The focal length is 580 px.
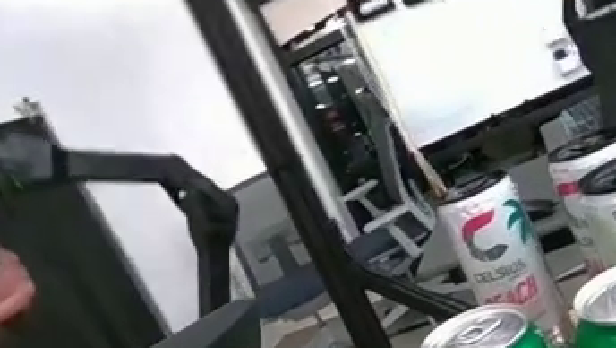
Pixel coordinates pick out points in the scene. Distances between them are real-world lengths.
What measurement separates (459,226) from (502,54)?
312.0cm

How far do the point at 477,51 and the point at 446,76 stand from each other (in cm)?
22.4

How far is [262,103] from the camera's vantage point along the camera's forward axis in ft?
2.310

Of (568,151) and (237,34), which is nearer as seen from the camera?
(568,151)

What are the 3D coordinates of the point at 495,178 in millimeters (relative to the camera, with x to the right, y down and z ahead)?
(128, 3, 386)

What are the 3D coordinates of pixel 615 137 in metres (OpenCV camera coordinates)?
(0.193, -0.024, 0.342)

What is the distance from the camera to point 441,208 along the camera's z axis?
0.387 m

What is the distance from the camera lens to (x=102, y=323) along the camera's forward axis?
7.750ft

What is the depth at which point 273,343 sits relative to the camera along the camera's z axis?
13.007ft

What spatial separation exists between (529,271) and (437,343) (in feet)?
0.445

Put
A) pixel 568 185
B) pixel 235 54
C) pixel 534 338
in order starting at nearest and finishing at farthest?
pixel 534 338 → pixel 568 185 → pixel 235 54

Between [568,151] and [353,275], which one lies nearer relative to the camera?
[568,151]

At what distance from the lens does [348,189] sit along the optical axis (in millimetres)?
3770

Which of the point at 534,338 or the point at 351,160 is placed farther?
the point at 351,160

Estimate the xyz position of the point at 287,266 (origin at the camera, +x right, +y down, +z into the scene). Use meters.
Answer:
(-0.108, 0.537, 3.409)

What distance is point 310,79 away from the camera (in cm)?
391.5

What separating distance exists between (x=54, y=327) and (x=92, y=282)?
233 mm

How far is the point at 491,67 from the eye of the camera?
128.95 inches

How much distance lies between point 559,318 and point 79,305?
7.295 feet

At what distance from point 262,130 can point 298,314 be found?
2620mm

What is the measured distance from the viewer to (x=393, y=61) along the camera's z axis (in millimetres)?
3469

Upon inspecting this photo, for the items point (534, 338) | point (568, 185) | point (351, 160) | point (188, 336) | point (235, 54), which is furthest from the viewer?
point (351, 160)

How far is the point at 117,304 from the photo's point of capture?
2443 mm
